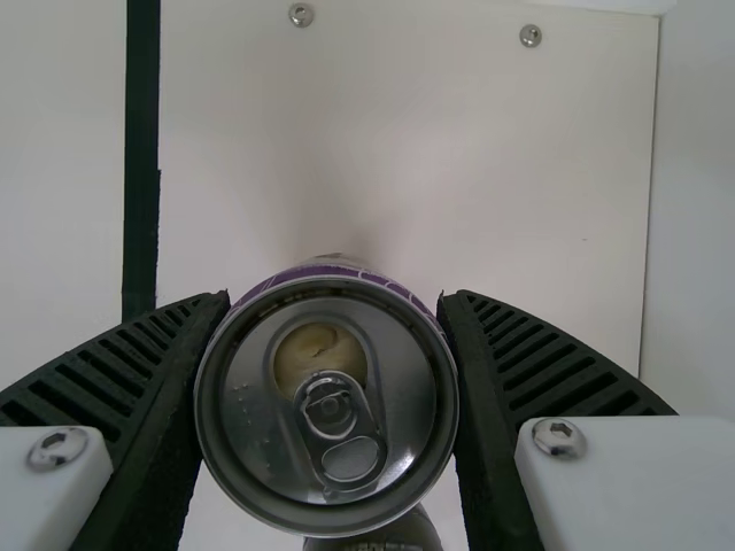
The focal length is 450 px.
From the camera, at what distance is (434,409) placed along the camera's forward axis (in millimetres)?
95

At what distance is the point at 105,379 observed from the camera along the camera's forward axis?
0.266 ft

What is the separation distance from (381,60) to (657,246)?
20.5cm

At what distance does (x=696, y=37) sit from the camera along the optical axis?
256mm

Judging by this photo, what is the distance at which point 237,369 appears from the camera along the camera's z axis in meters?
0.094

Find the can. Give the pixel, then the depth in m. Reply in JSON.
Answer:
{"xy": [327, 402], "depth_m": 0.092}

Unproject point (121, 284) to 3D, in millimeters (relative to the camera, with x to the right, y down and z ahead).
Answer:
(-140, 5, 254)

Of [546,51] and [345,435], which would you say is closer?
[345,435]

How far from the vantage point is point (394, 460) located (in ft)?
0.310

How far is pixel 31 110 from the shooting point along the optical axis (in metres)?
0.247

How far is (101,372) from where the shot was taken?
82mm

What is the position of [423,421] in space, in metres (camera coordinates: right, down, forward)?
(0.012, 0.031, 0.095)

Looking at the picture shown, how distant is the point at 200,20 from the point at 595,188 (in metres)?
0.254

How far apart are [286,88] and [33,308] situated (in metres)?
0.189

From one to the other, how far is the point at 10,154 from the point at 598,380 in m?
0.303

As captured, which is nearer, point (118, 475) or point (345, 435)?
point (118, 475)

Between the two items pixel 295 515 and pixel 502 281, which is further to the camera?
pixel 502 281

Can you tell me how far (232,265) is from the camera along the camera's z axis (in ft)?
0.850
